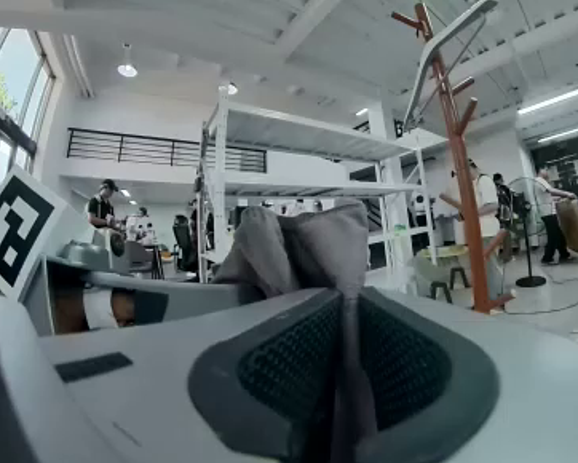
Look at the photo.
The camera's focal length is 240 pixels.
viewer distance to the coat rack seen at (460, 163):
42.2 cm
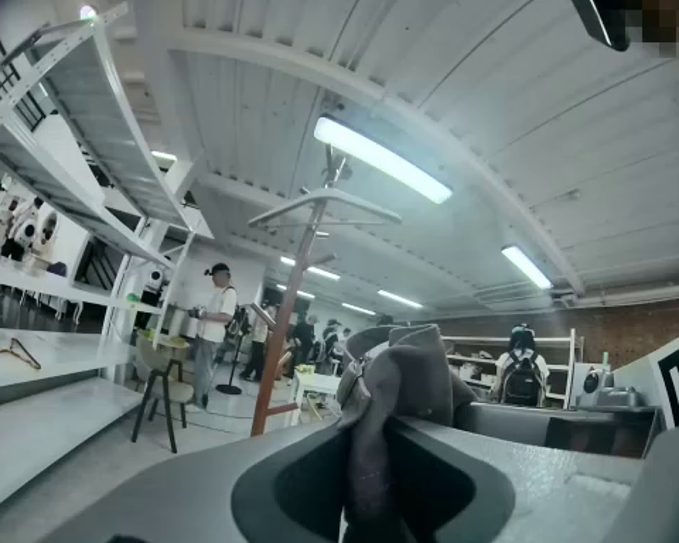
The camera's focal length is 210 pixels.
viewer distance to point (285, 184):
290.2 cm
